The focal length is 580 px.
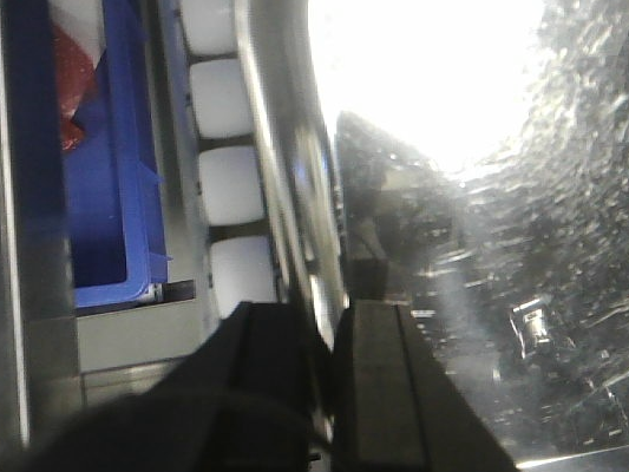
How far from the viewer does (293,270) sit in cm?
13.5

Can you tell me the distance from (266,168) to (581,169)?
0.270 ft

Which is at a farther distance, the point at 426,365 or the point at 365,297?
the point at 365,297

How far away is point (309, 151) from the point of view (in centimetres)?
14.2

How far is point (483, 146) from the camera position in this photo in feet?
0.49

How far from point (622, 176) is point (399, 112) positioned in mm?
63

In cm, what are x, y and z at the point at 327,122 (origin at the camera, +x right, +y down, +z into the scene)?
(0.3, -2.8, 14.4)

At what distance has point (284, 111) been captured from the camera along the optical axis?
141 millimetres

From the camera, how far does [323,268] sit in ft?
0.47

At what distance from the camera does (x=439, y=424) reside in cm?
7.7

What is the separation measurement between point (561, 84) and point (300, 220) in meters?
0.07

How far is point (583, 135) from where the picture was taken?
151 millimetres

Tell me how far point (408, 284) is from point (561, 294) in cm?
4.2

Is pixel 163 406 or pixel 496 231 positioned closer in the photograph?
pixel 163 406

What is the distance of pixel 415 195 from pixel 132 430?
99 millimetres

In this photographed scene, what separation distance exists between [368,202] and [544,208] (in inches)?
1.84

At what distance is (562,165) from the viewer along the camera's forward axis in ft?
0.50

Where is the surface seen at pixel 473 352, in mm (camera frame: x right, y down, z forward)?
(43, 32, 159)

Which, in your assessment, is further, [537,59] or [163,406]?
[537,59]

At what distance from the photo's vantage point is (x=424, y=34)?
143mm

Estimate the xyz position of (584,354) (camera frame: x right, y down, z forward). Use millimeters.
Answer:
(75, 33, 163)
